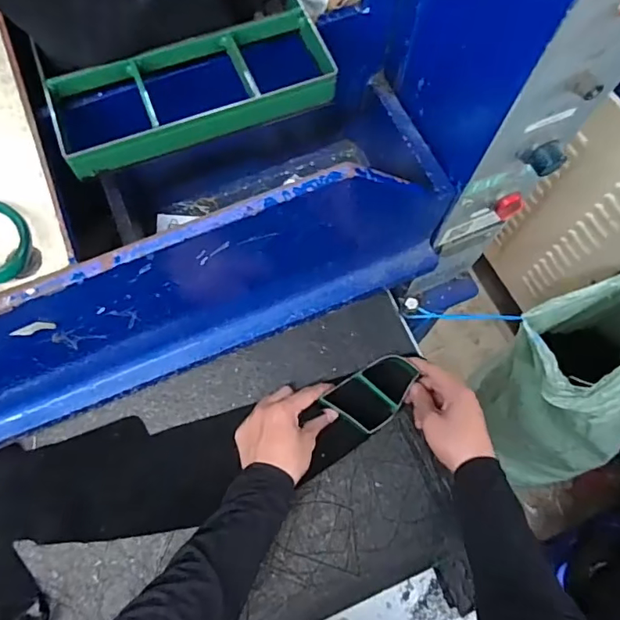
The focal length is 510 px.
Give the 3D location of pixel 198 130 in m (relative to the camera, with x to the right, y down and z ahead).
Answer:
(-0.082, -0.131, 0.362)

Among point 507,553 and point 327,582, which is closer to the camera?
point 507,553

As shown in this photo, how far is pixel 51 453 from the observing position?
579mm

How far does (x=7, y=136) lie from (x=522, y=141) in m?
0.392

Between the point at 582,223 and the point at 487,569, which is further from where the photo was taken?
the point at 582,223

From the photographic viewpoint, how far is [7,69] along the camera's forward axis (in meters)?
0.376

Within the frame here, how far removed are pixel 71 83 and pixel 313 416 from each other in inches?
16.24

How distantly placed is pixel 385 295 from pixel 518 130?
31.2 cm

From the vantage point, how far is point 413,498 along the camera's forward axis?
1.957ft

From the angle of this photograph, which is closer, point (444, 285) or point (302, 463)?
point (302, 463)

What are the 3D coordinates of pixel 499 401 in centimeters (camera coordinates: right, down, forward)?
(41.7, 20.2, 115.8)

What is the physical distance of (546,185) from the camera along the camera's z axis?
1.272m

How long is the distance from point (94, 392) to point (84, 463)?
14.9cm

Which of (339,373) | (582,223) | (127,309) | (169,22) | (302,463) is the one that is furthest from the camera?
(582,223)

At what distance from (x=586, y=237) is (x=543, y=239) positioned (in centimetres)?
14.6

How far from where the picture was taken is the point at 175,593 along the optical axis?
41.2 cm

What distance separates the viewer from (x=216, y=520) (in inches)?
19.25

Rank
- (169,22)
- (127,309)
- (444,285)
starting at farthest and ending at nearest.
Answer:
(444,285), (127,309), (169,22)

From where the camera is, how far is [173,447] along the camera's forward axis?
592mm

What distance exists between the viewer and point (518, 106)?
0.358m

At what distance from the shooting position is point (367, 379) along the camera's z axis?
605 millimetres

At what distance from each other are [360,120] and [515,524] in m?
0.428

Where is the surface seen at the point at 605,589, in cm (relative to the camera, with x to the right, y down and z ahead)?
(64.4, 61.3, 117.2)
